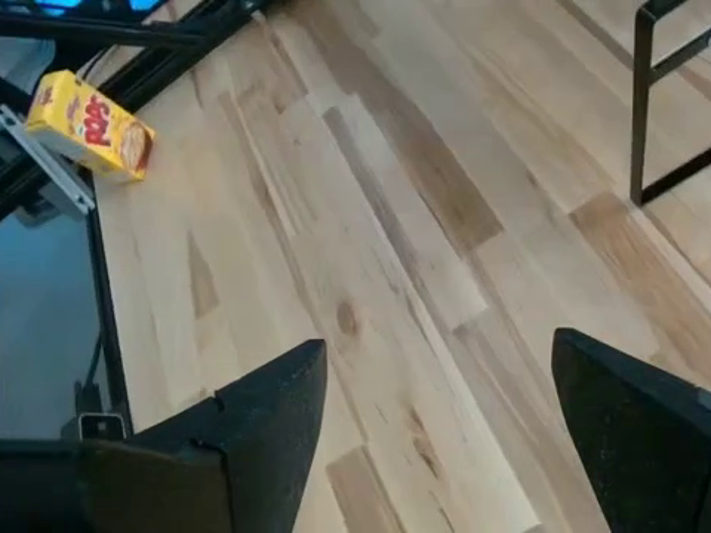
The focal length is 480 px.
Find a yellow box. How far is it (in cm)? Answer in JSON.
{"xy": [85, 128], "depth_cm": 53.5}
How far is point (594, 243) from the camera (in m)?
0.360
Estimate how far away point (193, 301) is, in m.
0.500
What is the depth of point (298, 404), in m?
0.084
